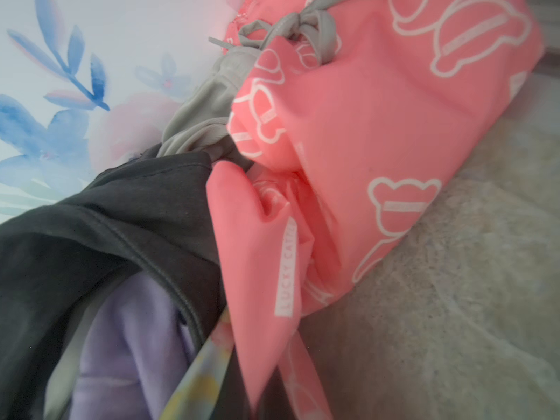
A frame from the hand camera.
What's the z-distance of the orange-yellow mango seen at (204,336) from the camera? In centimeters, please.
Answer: Can't see any orange-yellow mango
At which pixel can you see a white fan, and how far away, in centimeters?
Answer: White fan not found
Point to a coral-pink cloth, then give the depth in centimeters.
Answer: (370,145), 11 cm
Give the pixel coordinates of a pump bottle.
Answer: No pump bottle in this image
